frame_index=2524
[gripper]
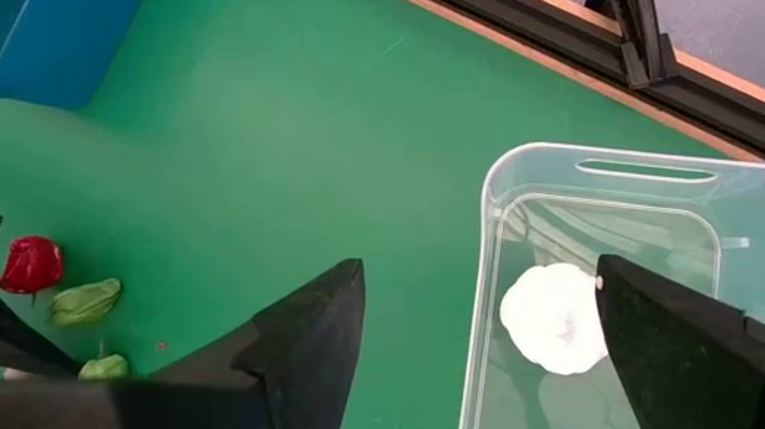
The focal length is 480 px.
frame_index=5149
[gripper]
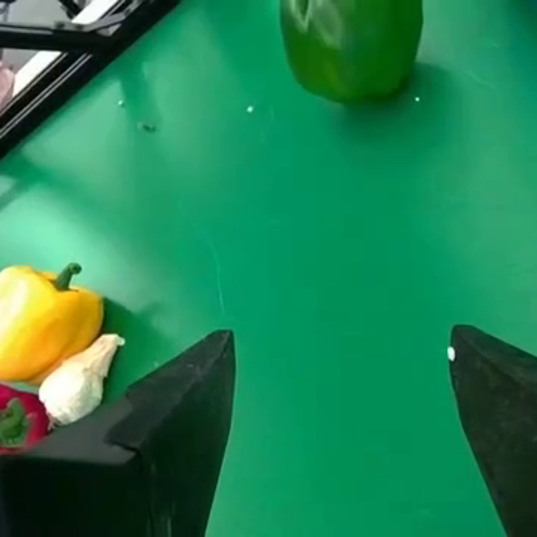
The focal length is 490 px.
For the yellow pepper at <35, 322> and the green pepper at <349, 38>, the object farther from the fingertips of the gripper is the yellow pepper.
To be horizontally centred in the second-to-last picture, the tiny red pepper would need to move right.
